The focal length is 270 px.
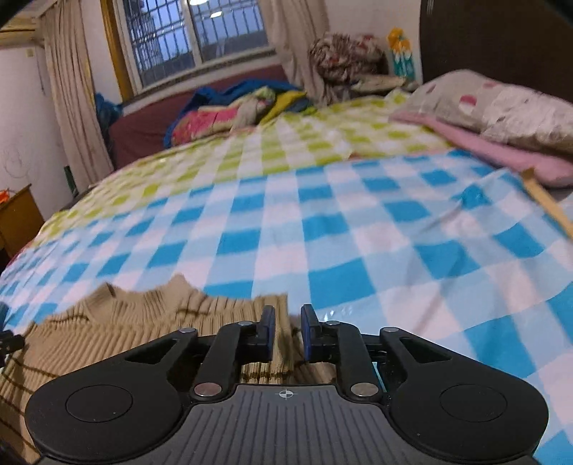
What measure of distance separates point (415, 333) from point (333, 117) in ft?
3.019

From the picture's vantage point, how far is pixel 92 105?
1.624m

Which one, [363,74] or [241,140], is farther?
[363,74]

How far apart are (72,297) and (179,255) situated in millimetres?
199

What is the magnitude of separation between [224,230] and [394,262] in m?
0.236

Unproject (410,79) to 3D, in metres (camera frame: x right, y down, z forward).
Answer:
(0.671, -0.919, 1.133)

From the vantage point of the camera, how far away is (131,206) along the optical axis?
1.884ft

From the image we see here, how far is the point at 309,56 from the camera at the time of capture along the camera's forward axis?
1.541 metres

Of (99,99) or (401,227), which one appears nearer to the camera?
(401,227)

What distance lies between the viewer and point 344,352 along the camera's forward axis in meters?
0.074

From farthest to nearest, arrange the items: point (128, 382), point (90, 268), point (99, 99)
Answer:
1. point (99, 99)
2. point (90, 268)
3. point (128, 382)

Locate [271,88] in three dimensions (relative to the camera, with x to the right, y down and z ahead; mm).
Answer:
(-105, -1093, 1609)

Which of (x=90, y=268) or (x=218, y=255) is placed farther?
(x=90, y=268)

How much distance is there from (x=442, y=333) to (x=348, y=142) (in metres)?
0.523

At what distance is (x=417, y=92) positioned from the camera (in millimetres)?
645

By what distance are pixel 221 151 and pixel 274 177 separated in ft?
1.267

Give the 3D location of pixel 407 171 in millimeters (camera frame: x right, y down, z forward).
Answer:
(219, -138, 439)

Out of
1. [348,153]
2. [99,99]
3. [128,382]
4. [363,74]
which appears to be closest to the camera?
[128,382]

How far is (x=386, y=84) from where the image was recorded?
1.146 m

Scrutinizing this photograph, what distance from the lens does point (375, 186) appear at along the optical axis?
0.408 m

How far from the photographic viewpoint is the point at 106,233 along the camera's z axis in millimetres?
482

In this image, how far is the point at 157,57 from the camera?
177.4 centimetres

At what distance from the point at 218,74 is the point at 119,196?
5.422 ft
